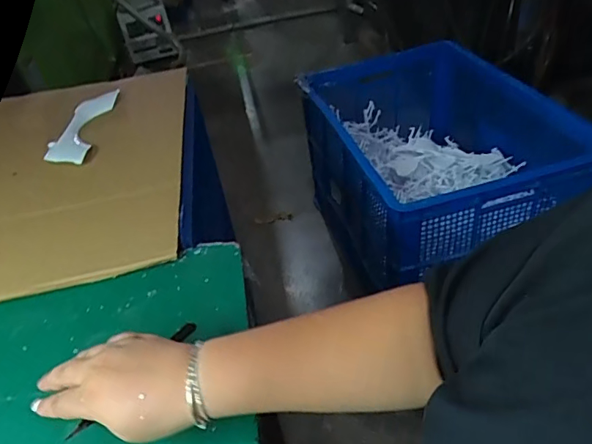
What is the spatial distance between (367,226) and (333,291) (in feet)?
1.237

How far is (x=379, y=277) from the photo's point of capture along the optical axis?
4.143 ft

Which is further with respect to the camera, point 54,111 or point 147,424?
point 54,111

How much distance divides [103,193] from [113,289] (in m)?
0.193

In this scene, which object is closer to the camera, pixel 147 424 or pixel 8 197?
pixel 147 424

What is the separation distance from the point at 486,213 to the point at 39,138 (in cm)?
93.0

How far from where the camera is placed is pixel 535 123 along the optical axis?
4.058ft

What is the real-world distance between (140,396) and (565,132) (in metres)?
1.158

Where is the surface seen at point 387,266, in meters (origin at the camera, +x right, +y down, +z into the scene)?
(0.223, 0.108, 1.196)

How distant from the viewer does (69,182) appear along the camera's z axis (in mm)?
738

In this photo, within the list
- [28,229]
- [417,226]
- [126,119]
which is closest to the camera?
[28,229]

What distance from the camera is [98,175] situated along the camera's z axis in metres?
0.743

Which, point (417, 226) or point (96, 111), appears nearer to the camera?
point (96, 111)

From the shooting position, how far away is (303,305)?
1.519 m

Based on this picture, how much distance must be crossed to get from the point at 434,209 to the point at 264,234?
2.486ft

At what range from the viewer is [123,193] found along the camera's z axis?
0.700 metres

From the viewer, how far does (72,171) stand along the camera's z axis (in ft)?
2.494

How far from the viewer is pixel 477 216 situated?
1112 millimetres

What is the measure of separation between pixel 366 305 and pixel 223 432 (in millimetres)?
168

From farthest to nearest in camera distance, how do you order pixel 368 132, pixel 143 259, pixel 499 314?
pixel 368 132 > pixel 143 259 > pixel 499 314

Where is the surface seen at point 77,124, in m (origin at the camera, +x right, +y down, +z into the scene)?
(-0.392, -0.174, 0.879)

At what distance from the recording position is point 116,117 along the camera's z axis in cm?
89.4

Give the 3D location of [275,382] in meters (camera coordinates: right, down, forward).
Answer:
(-0.015, 0.122, 0.372)
